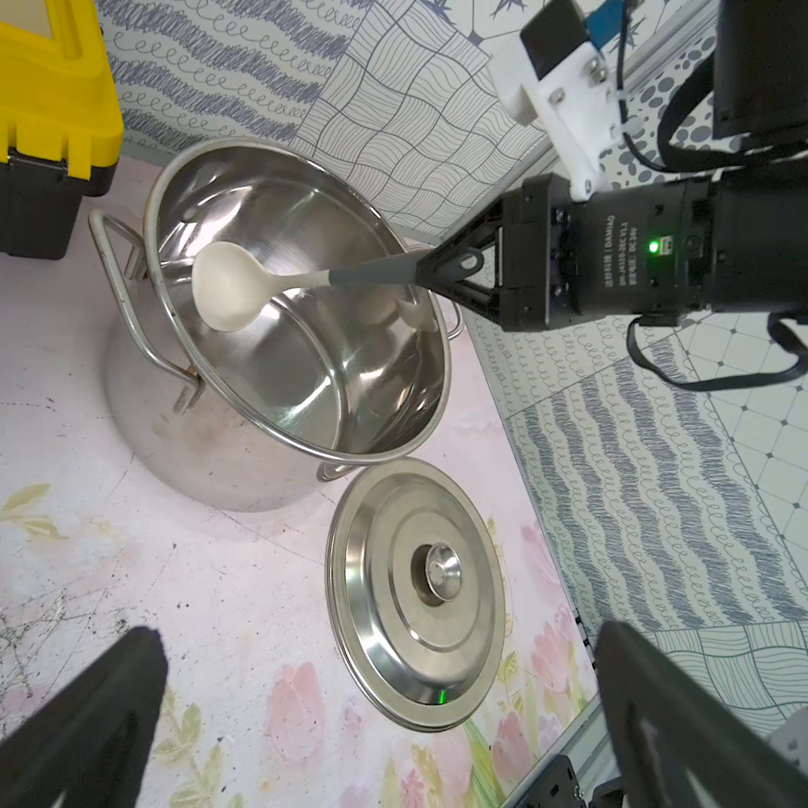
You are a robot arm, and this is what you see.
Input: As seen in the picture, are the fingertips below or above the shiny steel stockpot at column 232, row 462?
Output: In the picture, the fingertips are below the shiny steel stockpot at column 232, row 462.
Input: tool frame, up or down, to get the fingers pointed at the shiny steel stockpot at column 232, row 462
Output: For pointing at the shiny steel stockpot at column 232, row 462, the required vertical shift in gripper coordinates is down.
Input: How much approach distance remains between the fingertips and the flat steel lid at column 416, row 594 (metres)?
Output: In the gripper's forward direction, the gap from the tips to the flat steel lid at column 416, row 594 measures 0.278 metres.
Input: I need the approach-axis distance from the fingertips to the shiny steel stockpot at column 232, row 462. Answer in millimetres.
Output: The approach-axis offset between the TCP and the shiny steel stockpot at column 232, row 462 is 199 millimetres.
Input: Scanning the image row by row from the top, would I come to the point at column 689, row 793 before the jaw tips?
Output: No.
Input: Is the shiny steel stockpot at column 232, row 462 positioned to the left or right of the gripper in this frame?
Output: With respect to the fingers, the shiny steel stockpot at column 232, row 462 is located on the left.
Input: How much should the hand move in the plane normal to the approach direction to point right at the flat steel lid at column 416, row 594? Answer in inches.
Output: Aligning the claw with the flat steel lid at column 416, row 594 in the tool frame takes 1.6 inches to the right and 12.2 inches down.
